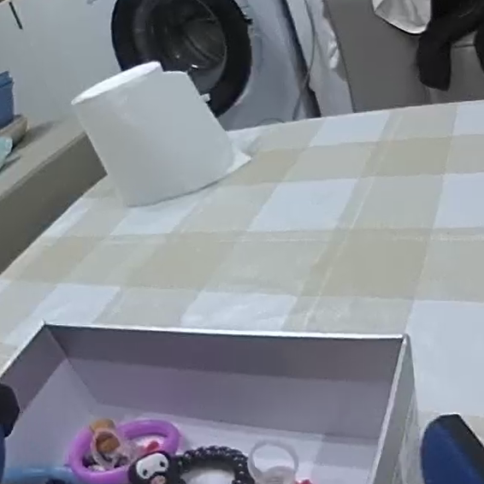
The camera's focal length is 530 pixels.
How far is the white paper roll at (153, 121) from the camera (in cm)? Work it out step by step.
Real span ≈ 13.3 cm
Opposite edges: (126, 70), (191, 191)
Span in the image = sqrt((191 - 126)^2 + (191 - 70)^2) = 137 px
Depth = focal length * real span / span in the image = 530 * 13.3 / 137 = 51.5 cm
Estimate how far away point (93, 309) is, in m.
0.382
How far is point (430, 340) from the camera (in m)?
0.249
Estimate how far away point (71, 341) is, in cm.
25.9
